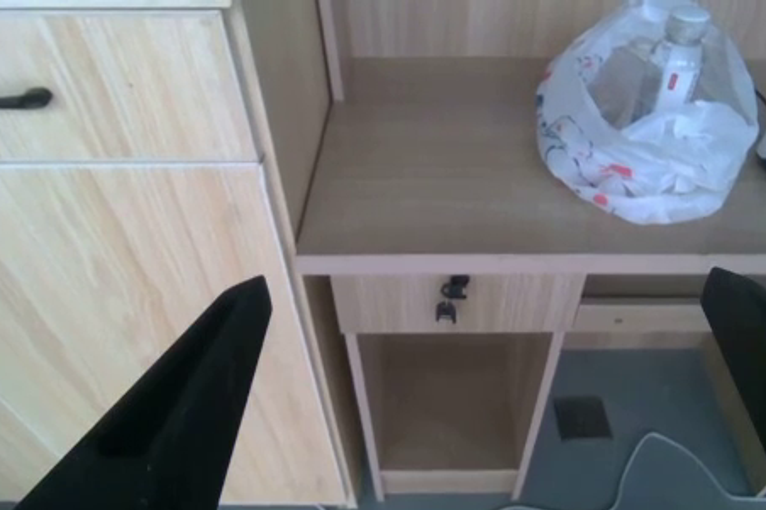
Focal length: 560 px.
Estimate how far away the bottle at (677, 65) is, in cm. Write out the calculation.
Real size: about 4.5 cm
Edge pixels: (649, 58), (698, 71)
Size in pixels = sqrt((698 - 649)^2 + (71 - 58)^2) = 51 px
Distance = focal length * real size / size in pixels = 560 * 4.5 / 51 = 49.4 cm
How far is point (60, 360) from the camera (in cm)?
61.9
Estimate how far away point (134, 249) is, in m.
0.50
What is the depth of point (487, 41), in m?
0.74
